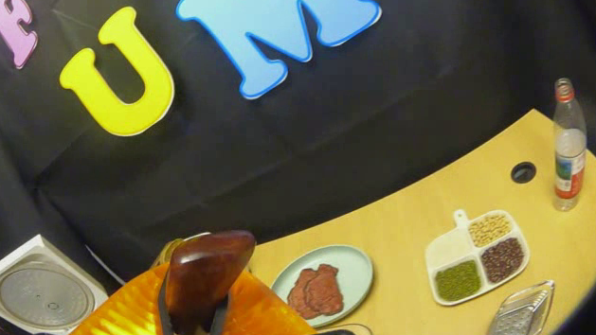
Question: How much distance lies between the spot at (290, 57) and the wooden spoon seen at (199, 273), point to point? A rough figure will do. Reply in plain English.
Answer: Estimated: 0.57 m.

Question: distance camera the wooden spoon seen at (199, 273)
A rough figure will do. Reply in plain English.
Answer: About 0.08 m from the camera.

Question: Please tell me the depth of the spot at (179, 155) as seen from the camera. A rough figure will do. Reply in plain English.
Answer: Roughly 0.69 m from the viewpoint.

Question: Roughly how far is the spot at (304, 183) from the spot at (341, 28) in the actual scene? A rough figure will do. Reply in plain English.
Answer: Close to 0.38 m.

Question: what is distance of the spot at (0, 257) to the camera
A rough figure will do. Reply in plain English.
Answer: 0.64 m.

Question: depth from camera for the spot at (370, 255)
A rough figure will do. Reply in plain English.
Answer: Roughly 0.55 m.

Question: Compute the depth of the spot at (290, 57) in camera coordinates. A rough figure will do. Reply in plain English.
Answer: Roughly 0.58 m from the viewpoint.

